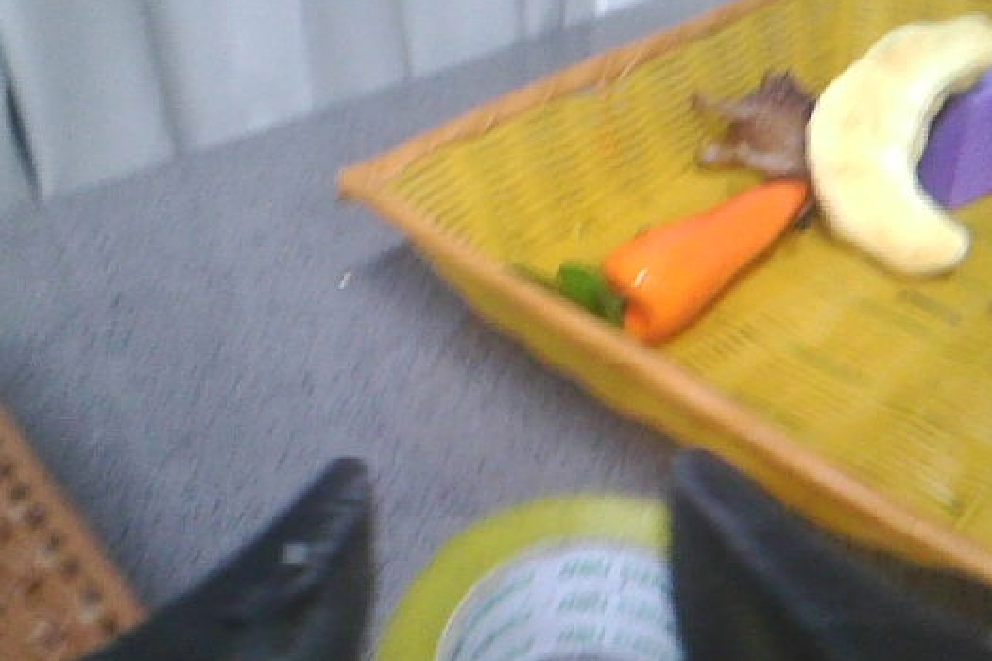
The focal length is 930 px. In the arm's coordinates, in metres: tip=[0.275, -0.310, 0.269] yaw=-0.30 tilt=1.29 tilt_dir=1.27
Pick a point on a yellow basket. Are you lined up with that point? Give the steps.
Yellow basket: at (889, 403)
Going straight down, the gripper lands: below the picture
Error right in the picture ~ 0.151 m
Error up in the picture ~ 0.191 m
Picture right, in the arm's axes = (cos(yaw), sin(yaw)) = (cos(-0.30), sin(-0.30)) = (0.955, -0.296)
Picture up, in the arm's axes = (-sin(yaw), cos(yaw)) = (0.296, 0.955)
Move = error right * picture right + error up * picture up = 0.151 * (0.955, -0.296) + 0.191 * (0.296, 0.955) = (0.201, 0.138) m
New position = tip + move = (0.275, -0.310) + (0.201, 0.138) = (0.476, -0.172) m
Distance to move = sqrt(0.201**2 + 0.138**2) = 0.244 m
Lined up (within 0.02 m)? 0.244 >= 0.02, so no
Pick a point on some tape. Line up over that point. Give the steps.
Tape: at (562, 576)
Going straight down, the gripper lands: below the picture
Error right in the picture ~ 0.019 m
Error up in the picture ~ 0.091 m
Picture right, in the arm's axes = (cos(yaw), sin(yaw)) = (cos(-0.30), sin(-0.30)) = (0.955, -0.296)
Picture up, in the arm's axes = (-sin(yaw), cos(yaw)) = (0.296, 0.955)
Move = error right * picture right + error up * picture up = 0.019 * (0.955, -0.296) + 0.091 * (0.296, 0.955) = (0.045, 0.081) m
New position = tip + move = (0.275, -0.310) + (0.045, 0.081) = (0.320, -0.229) m
Distance to move = sqrt(0.045**2 + 0.081**2) = 0.093 m
Lined up before the move (within 0.02 m)? 0.093 >= 0.02, so no
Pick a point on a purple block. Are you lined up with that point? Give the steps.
Purple block: at (981, 136)
Going straight down, the gripper lands: below the picture
Error right in the picture ~ 0.229 m
Error up in the picture ~ 0.335 m
Picture right, in the arm's axes = (cos(yaw), sin(yaw)) = (cos(-0.30), sin(-0.30)) = (0.955, -0.296)
Picture up, in the arm's axes = (-sin(yaw), cos(yaw)) = (0.296, 0.955)
Move = error right * picture right + error up * picture up = 0.229 * (0.955, -0.296) + 0.335 * (0.296, 0.955) = (0.318, 0.252) m
New position = tip + move = (0.275, -0.310) + (0.318, 0.252) = (0.593, -0.058) m
Distance to move = sqrt(0.318**2 + 0.252**2) = 0.406 m
Lined up (within 0.02 m)? 0.406 >= 0.02, so no
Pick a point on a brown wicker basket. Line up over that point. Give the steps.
Brown wicker basket: at (16, 592)
Going straight down, the gripper lands: below the picture
Error right in the picture ~ -0.119 m
Error up in the picture ~ 0.071 m
Picture right, in the arm's axes = (cos(yaw), sin(yaw)) = (cos(-0.30), sin(-0.30)) = (0.955, -0.296)
Picture up, in the arm's axes = (-sin(yaw), cos(yaw)) = (0.296, 0.955)
Move = error right * picture right + error up * picture up = -0.119 * (0.955, -0.296) + 0.071 * (0.296, 0.955) = (-0.093, 0.103) m
New position = tip + move = (0.275, -0.310) + (-0.093, 0.103) = (0.182, -0.207) m
Distance to move = sqrt((-0.093)**2 + 0.103**2) = 0.139 m
Lined up before the move (within 0.02 m)? 0.139 >= 0.02, so no
